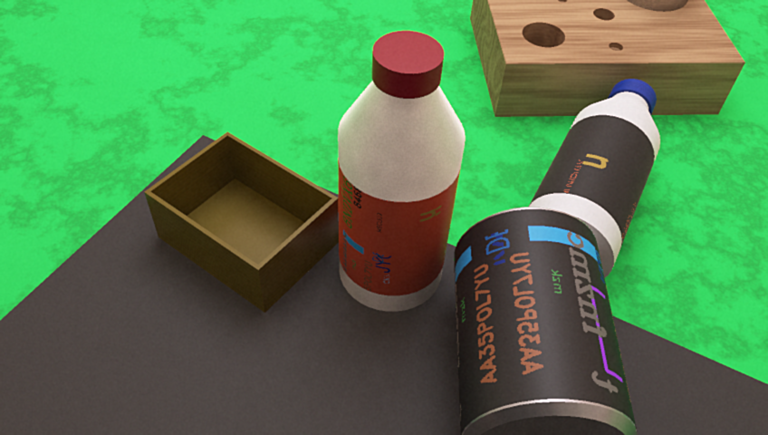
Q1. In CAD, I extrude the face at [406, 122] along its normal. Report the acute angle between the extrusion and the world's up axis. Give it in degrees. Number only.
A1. 61

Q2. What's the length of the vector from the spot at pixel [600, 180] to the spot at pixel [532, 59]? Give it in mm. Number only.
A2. 122

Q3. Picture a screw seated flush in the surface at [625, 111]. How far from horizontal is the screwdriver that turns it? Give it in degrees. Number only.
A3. 89

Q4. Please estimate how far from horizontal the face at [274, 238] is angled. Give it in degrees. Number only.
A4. 0

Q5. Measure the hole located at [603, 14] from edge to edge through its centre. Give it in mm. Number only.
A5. 15

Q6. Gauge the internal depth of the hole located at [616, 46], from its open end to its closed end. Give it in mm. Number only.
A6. 4

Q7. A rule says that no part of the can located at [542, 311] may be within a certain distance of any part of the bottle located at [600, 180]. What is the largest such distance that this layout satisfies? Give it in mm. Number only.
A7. 4

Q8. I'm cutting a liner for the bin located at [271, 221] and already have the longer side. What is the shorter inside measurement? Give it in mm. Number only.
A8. 59

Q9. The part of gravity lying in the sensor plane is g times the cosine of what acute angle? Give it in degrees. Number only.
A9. 49

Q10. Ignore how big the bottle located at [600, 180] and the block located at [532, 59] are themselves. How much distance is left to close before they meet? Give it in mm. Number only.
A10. 6

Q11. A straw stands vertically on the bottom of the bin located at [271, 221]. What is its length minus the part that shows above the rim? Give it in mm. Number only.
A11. 37

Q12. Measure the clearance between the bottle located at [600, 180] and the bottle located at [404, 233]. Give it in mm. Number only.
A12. 40

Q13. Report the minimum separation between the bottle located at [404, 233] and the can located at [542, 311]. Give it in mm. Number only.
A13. 5

